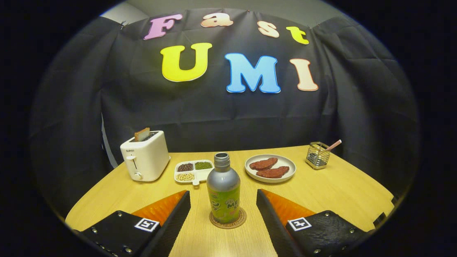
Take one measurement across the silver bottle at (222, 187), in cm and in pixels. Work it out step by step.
Physical size: about 5.6 cm
Opposite edges: (207, 189), (240, 186)
Size in pixels = sqrt((240 - 207)^2 + (189 - 186)^2) = 33 px
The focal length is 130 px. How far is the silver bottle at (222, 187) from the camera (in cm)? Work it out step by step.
Depth = focal length * physical size / size in pixels = 130 * 5.6 / 33 = 22.1 cm
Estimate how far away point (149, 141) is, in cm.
40.4
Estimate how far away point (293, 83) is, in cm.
69.7
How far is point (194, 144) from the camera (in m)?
0.746
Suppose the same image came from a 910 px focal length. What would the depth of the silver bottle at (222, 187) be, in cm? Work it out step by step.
Depth = focal length * physical size / size in pixels = 910 * 5.6 / 33 = 154.4 cm
